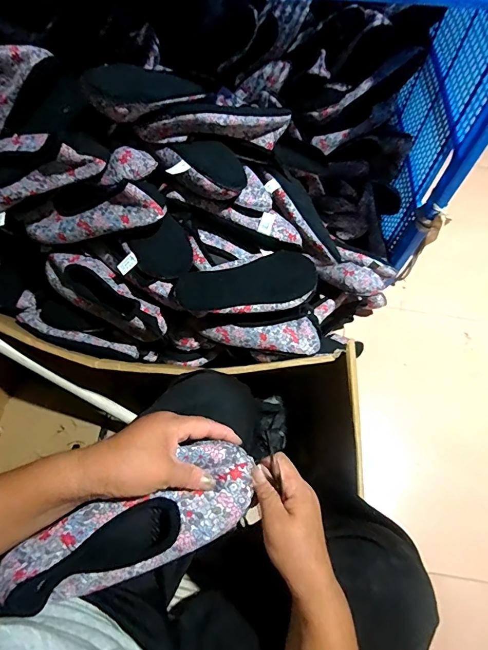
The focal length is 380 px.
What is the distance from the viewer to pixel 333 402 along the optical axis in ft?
2.602

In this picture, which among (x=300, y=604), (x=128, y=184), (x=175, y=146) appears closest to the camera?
(x=300, y=604)

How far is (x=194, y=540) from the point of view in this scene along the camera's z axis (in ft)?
1.168

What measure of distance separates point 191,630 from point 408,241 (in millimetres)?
854

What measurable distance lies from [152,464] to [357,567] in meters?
0.230

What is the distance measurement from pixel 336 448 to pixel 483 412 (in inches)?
17.28

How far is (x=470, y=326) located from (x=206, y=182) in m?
0.821

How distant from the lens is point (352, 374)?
0.624 meters

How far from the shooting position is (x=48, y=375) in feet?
2.332

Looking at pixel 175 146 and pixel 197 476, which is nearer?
pixel 197 476

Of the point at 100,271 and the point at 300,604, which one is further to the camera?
the point at 100,271

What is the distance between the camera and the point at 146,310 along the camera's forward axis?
602 millimetres

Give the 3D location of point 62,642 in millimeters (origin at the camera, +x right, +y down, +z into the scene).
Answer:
(-136, 238, 285)

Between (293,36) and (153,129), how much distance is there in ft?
1.505

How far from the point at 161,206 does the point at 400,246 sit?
611mm

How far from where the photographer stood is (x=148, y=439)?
34.5 centimetres

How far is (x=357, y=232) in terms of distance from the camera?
938 millimetres

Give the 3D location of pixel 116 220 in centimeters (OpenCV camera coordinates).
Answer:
(-19.6, -16.1, 58.2)

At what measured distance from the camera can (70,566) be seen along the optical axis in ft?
1.124

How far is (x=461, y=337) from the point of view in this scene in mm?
1006

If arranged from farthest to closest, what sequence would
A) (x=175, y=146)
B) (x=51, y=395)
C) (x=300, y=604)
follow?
(x=51, y=395) > (x=175, y=146) > (x=300, y=604)

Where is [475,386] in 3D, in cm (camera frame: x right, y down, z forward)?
(58.7, 15.5, 96.0)
